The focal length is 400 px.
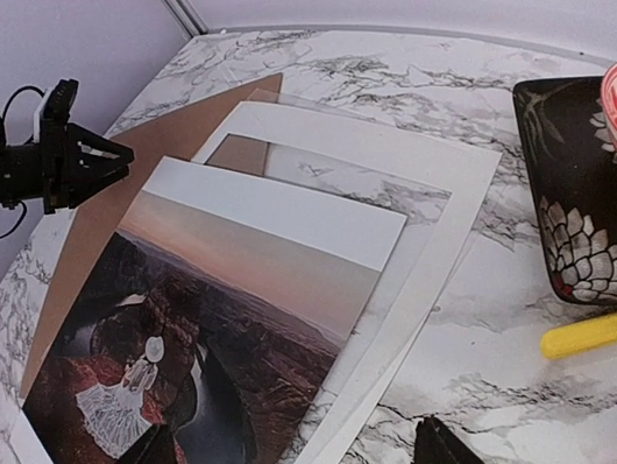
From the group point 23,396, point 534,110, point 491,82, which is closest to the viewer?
point 534,110

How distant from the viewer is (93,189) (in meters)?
0.388

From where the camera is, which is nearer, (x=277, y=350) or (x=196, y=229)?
(x=277, y=350)

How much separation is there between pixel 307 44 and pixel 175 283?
0.338 m

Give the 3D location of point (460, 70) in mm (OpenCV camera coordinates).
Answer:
(149, -157, 351)

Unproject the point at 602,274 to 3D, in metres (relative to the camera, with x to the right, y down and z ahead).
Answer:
(0.179, 0.024, 0.199)

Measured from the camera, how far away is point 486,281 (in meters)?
0.243

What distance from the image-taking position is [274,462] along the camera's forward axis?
0.230m

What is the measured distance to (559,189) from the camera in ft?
0.781

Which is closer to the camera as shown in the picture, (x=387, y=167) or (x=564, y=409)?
(x=564, y=409)

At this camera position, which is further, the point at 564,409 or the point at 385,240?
the point at 385,240

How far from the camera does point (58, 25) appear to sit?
0.510 m

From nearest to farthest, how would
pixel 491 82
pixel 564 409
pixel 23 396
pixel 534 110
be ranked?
pixel 564 409 → pixel 534 110 → pixel 491 82 → pixel 23 396

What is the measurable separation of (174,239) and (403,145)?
232mm

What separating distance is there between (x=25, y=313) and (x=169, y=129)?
32.0cm

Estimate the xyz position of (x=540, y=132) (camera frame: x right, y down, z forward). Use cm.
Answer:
(17.6, -7.6, 26.4)

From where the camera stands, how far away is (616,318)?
7.09 inches

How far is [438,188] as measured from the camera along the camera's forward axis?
0.294 m

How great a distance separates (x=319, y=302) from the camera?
0.930ft

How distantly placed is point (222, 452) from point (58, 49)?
2.104ft

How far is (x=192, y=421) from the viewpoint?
26.7cm

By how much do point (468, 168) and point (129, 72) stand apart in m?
0.615

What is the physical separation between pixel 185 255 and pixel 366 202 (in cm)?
17.1
